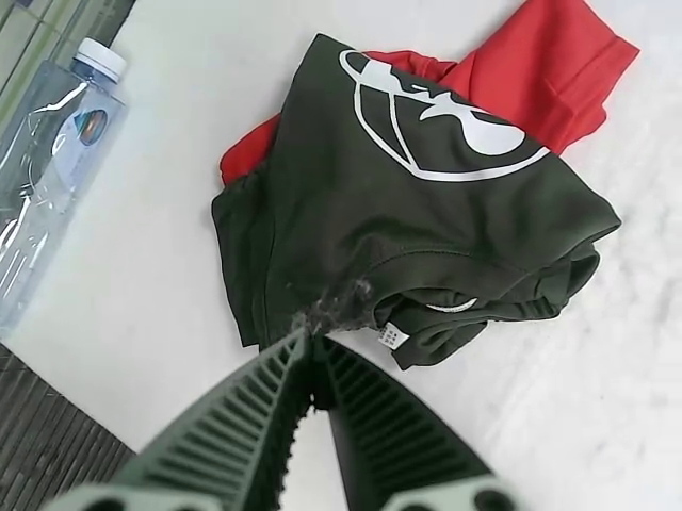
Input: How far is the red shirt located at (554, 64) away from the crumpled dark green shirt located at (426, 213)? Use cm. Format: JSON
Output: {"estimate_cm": 11.7}
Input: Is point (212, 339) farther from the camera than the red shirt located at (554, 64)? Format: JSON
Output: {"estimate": true}
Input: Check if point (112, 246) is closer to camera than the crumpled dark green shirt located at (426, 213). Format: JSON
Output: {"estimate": false}
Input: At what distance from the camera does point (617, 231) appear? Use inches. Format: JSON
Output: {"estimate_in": 11.0}
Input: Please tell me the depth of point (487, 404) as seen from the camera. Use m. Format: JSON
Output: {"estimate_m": 0.284}
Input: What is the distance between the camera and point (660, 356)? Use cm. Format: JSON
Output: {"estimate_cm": 26.5}
